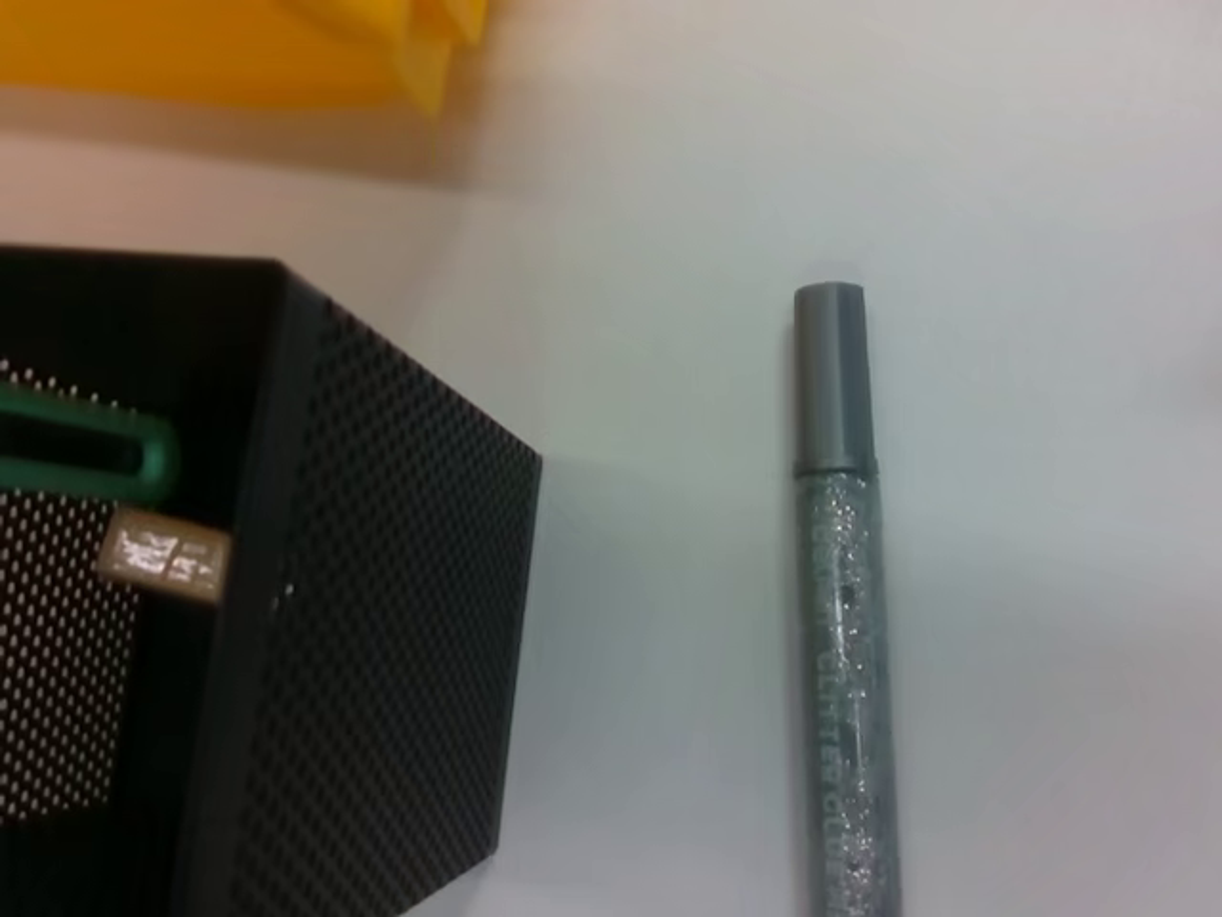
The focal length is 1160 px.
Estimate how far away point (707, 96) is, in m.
0.22
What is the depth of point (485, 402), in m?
0.21
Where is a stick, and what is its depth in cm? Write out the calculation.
Position in the image: (841, 633)
Edges: (802, 603), (882, 599)
Size in pixels = sqrt((882 - 802)^2 + (603 - 599)^2) = 80 px
Actual size: about 1.3 cm
Depth = focal length * actual size / size in pixels = 1160 * 1.3 / 80 = 18.9 cm
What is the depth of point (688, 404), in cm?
20.7
